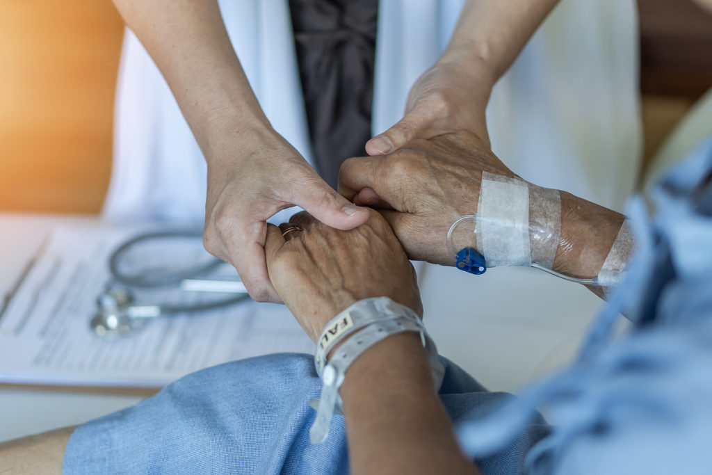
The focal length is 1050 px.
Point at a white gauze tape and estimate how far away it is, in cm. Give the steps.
Pixel: (503, 220)
Endpoints: (499, 175), (506, 265)
Apparent size = sqrt((506 - 499)^2 + (265 - 175)^2) = 90 px
Physical size ≈ 6.7 cm
Distance = focal length * physical size / apparent size = 1050 * 6.7 / 90 = 78.2 cm
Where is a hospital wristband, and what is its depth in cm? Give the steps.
Pixel: (358, 349)
Endpoints: (309, 430), (415, 314)
Apparent size = sqrt((415 - 309)^2 + (430 - 314)^2) = 157 px
Physical size ≈ 9.8 cm
Distance = focal length * physical size / apparent size = 1050 * 9.8 / 157 = 65.5 cm
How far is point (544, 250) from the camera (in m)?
0.78
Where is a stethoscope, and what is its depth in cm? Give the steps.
Pixel: (138, 314)
Endpoints: (96, 304), (240, 281)
Apparent size = sqrt((240 - 96)^2 + (304 - 281)^2) = 146 px
Physical size ≈ 14.1 cm
Distance = focal length * physical size / apparent size = 1050 * 14.1 / 146 = 101.4 cm
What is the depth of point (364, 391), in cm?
63.5
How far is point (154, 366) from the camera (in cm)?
95.1
